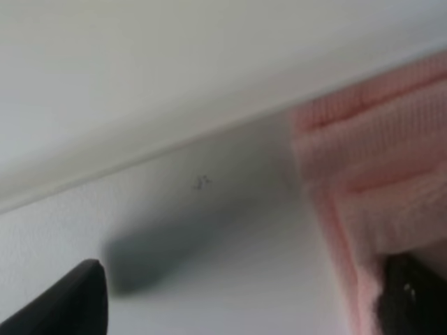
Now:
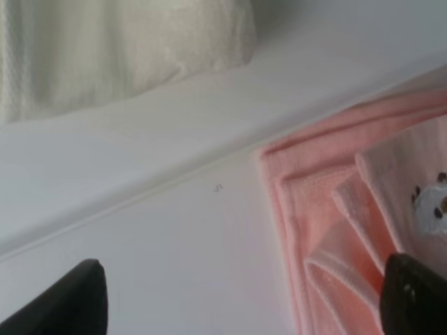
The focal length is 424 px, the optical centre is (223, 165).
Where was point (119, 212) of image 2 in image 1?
[17, 216]
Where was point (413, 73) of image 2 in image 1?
out of view
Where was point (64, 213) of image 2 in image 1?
out of view
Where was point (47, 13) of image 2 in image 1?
out of view
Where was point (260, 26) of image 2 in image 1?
out of view
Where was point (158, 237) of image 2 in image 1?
hidden
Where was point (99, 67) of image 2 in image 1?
out of view
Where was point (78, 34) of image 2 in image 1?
out of view
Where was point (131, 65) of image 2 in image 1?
out of view
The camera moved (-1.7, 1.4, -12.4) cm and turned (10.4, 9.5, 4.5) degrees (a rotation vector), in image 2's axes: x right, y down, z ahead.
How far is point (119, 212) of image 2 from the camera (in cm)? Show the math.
Match in image 1: (17, 216)
Lens distortion: small
Without the rotation = (17, 216) rotated by (-10.4, -9.5, -4.5) degrees = (-82, 329)
Parallax in x = -82 - 119 = -201 px
Pixels from centre = -82 - 223 = -305 px
Depth = (focal length * move right - pixels from centre * move ahead) / parallax = (424 * (-1.7) - (-305) * (-12.4)) / (-201) = (-720.8 - 3782) / (-201) = -4502.8 / (-201) = 22.4 cm
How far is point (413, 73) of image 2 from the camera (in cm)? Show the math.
Match in image 1: out of view, so can't triangulate
Estimated depth: about 24.1 cm
